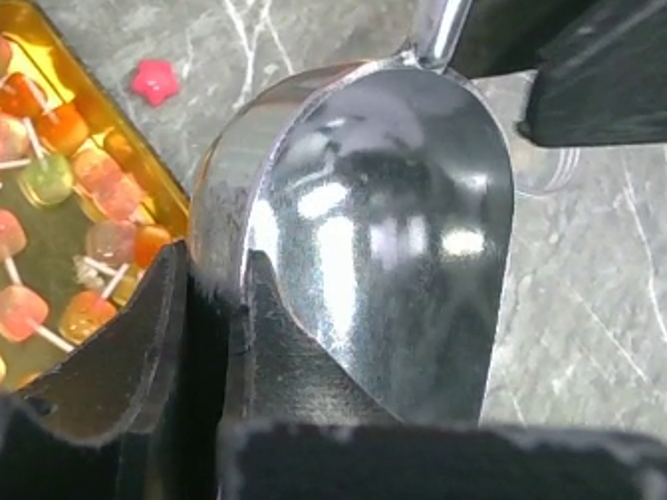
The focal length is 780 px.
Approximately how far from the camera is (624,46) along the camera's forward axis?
0.331 ft

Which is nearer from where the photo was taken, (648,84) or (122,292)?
(648,84)

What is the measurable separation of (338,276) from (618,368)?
409 millimetres

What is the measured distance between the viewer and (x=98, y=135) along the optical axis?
35.1cm

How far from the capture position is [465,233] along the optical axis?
168 millimetres

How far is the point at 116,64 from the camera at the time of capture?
1.235 ft

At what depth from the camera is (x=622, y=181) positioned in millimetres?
552

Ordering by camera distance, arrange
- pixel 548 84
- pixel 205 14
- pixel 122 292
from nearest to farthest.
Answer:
pixel 548 84
pixel 122 292
pixel 205 14

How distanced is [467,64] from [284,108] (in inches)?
1.22

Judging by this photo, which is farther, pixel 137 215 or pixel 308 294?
pixel 137 215

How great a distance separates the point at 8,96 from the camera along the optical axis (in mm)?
334

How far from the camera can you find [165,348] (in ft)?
0.312

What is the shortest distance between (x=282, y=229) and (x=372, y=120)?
0.028m

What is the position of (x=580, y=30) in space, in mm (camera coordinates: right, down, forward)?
(33, -29, 105)

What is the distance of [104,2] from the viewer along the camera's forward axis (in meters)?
0.377

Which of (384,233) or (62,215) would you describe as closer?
(384,233)

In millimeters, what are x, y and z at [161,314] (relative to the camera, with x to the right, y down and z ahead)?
(-24, 9, 106)

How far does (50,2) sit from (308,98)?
0.960ft

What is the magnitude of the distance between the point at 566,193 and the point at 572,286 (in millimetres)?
61

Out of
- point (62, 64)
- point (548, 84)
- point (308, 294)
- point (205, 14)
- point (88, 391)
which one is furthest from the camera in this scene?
point (205, 14)

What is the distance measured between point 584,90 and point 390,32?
1.251ft

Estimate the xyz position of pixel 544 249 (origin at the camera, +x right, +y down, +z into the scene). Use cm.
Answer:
(13.2, -0.2, 50.6)

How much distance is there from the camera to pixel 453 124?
0.484 feet
